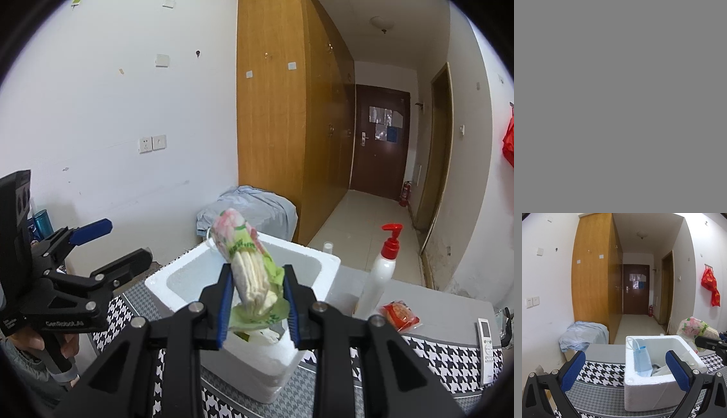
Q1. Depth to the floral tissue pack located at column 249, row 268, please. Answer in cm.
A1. 9.5 cm

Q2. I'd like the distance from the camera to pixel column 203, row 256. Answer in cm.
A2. 25.1 cm

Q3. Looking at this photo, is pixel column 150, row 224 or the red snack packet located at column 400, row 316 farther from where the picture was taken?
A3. pixel column 150, row 224

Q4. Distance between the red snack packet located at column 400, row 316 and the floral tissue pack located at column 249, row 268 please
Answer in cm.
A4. 36.5 cm

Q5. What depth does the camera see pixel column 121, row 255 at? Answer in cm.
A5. 94.5 cm

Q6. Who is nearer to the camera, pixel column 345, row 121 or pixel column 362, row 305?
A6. pixel column 362, row 305

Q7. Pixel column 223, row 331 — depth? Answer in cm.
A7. 7.0 cm

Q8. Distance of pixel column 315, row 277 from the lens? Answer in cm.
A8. 23.9 cm

